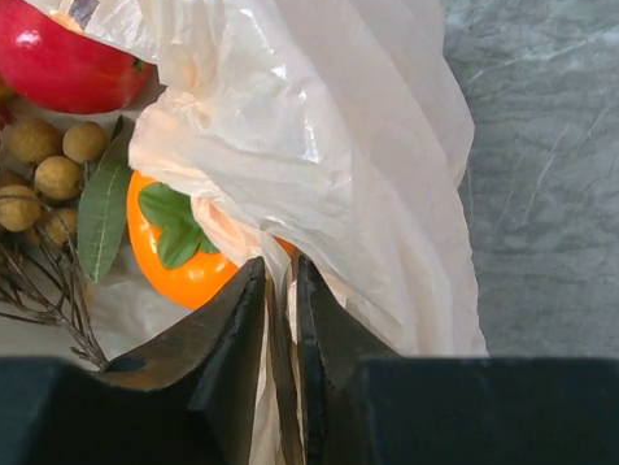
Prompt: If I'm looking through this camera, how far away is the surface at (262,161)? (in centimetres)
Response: Around 12.7 centimeters

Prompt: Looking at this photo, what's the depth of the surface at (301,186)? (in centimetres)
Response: Around 12.5 centimeters

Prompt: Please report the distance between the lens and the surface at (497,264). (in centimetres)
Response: Around 24.2 centimeters

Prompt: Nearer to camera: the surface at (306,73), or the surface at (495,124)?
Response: The surface at (306,73)

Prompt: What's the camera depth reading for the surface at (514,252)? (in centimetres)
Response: Around 24.0 centimeters

